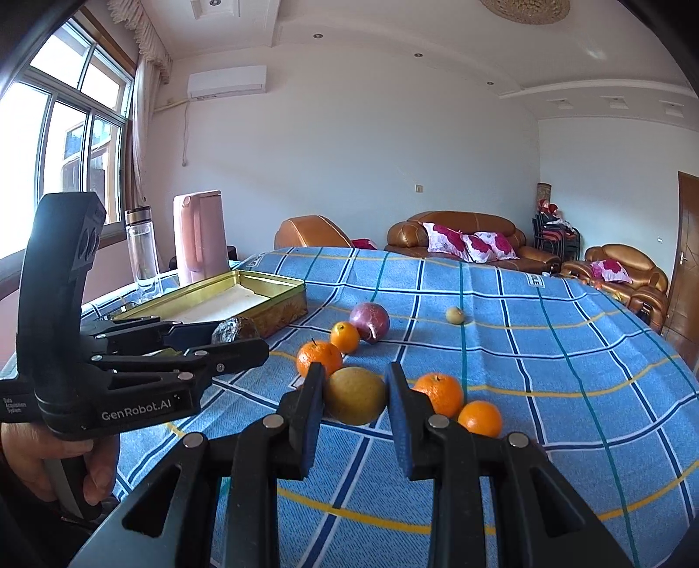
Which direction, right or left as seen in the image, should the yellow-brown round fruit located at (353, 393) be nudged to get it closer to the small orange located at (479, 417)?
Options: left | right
right
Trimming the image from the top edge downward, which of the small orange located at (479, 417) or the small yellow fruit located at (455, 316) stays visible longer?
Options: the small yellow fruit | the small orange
the small orange
